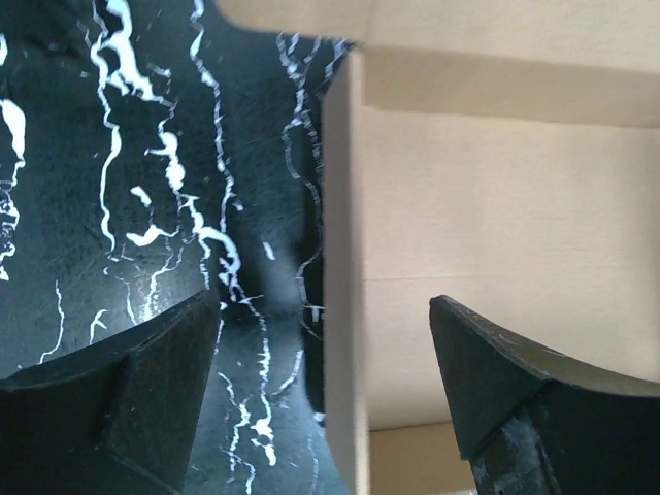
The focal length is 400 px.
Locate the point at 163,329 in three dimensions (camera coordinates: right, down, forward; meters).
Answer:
(-0.042, 0.020, 0.101)

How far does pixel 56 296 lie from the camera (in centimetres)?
19.4

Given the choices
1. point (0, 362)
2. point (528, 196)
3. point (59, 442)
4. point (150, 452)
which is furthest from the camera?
point (528, 196)

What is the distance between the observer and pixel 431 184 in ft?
0.747

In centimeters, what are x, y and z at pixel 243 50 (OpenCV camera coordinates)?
(-4.5, -10.4, 20.7)

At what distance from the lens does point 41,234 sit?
7.54 inches

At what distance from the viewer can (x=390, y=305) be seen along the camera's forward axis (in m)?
0.225

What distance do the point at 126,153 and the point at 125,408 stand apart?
15.7cm

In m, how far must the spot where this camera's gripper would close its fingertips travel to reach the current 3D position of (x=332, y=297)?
0.044

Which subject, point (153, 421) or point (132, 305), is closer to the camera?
point (153, 421)

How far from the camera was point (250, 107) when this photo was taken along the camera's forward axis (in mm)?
208

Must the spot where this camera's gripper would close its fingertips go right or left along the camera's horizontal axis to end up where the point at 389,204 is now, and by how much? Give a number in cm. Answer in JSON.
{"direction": "right", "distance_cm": 3.4}

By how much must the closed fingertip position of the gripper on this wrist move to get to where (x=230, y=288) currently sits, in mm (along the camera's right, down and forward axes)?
(-51, 0, 60)

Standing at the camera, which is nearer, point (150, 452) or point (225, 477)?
point (150, 452)

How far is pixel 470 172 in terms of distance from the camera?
9.14 inches

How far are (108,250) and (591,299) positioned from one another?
0.280 m

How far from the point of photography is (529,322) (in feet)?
0.792

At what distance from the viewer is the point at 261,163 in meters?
0.210

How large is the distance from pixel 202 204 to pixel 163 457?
0.440ft

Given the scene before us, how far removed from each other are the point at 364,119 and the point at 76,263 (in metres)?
0.165

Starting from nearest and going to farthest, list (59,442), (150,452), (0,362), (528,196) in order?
(59,442)
(150,452)
(0,362)
(528,196)

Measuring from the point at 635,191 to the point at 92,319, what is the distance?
12.80 inches

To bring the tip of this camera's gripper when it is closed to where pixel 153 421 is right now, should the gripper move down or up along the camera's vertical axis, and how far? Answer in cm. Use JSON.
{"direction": "down", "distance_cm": 1.9}

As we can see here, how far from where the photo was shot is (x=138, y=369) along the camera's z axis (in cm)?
8.3

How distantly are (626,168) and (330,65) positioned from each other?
0.196 m

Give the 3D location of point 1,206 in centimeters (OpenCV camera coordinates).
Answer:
(-15.6, -2.1, 18.8)

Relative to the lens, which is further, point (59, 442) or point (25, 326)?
point (25, 326)
